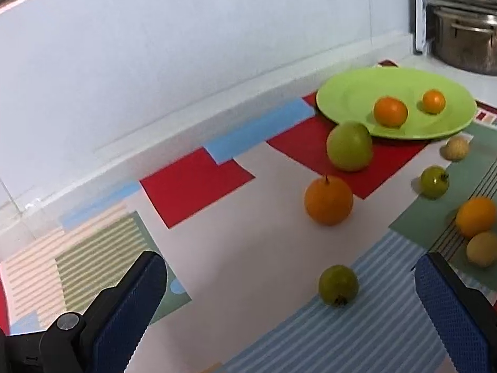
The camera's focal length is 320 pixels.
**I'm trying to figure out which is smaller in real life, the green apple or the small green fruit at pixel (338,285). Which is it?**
small green fruit

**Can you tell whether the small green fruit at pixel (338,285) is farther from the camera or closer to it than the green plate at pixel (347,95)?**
closer

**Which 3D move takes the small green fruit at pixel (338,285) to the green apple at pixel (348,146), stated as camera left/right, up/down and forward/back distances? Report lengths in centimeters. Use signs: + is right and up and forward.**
2.4, 9.5, 10.6

